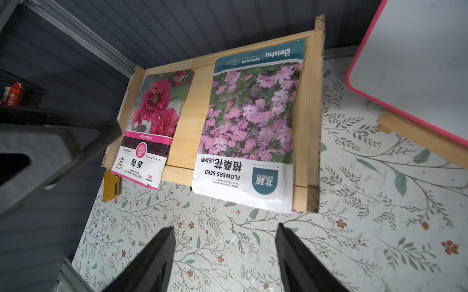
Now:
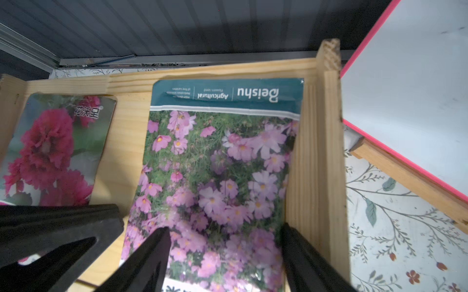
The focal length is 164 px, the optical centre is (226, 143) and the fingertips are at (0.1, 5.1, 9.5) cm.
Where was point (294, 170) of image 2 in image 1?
[299, 90]
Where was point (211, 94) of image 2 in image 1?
[250, 59]
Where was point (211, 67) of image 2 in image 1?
[249, 46]
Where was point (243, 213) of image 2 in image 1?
[269, 114]
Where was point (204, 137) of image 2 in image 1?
[246, 80]
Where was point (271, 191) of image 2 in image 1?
[284, 99]
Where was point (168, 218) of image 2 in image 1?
[225, 126]
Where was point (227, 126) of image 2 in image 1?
[259, 72]
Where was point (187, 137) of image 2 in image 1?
[236, 82]
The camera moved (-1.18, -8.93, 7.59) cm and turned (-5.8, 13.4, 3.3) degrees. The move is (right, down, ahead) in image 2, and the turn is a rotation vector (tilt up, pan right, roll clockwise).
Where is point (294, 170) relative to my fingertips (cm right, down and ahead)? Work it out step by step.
Match in image 1: (299, 90)
Lens distortion: small, but non-square pixels can throw off triangulation
Depth ≈ 9.9 cm
Right of the camera = (x - centre x) * depth / focal length = (294 - 226) * 9.9 / 164 = 4.1 cm
Down from the camera = (y - centre y) * depth / focal length = (170 - 143) * 9.9 / 164 = 1.6 cm
From the fingertips = (right, down, depth) - fingertips = (4.1, 1.6, 9.9) - (0.1, 5.1, 9.5) = (4.0, -3.5, 0.4) cm
Would the fingertips close on that exact spot? no
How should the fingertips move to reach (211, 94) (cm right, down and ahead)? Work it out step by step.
Match in image 1: (250, 59)
Lens distortion: small, but non-square pixels can throw off triangulation
Depth ≈ 12.0 cm
Right of the camera ≈ -1.1 cm
Down from the camera ≈ -3.3 cm
From the fingertips = (right, down, depth) - fingertips = (-1.1, -3.3, 12.0) - (0.1, 5.1, 9.5) = (-1.2, -8.4, 2.5) cm
Would the fingertips close on that exact spot? no
